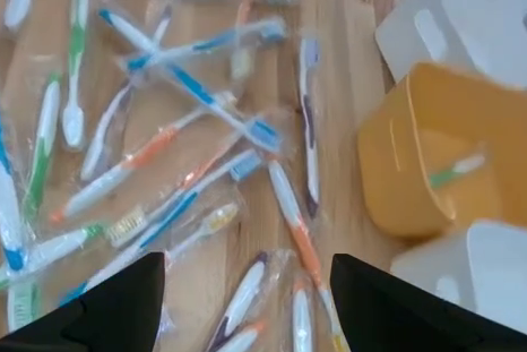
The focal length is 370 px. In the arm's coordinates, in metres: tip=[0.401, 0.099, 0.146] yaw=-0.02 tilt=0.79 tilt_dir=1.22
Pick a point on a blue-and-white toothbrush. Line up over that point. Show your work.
Blue-and-white toothbrush: pixel (1, 186)
Going straight down, the gripper lands at: (157, 313)
Gap right in the image ≈ -0.104 m
Gap up in the image ≈ 0.069 m
Image right, in the arm's axes = (cos(yaw), sin(yaw)) = (cos(-0.02), sin(-0.02)) = (1.000, -0.020)
Image up, in the arm's axes = (-sin(yaw), cos(yaw)) = (0.020, 1.000)
Move = gap right × image right + gap up × image up = -0.104 × (1.000, -0.020) + 0.069 × (0.020, 1.000) = (-0.103, 0.071) m
Goal = tip + move = (0.401, 0.099) + (-0.103, 0.071) = (0.298, 0.170) m
Length of the move = √((-0.103)² + 0.071²) = 0.125 m
Lined up to begin with (within 0.02 m)? 0.125 ≥ 0.02, so no
